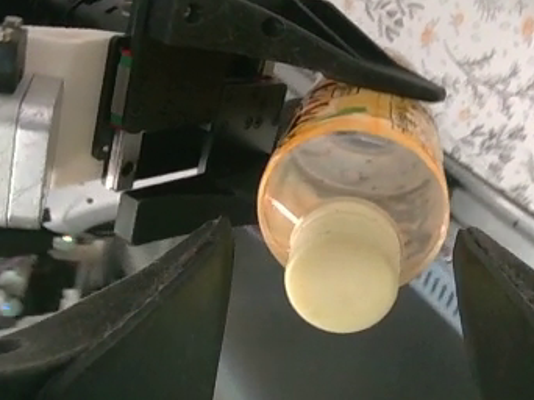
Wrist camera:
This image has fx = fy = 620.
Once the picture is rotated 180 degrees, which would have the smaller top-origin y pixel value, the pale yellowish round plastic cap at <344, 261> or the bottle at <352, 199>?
the pale yellowish round plastic cap

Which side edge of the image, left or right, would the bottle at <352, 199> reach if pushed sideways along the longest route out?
left

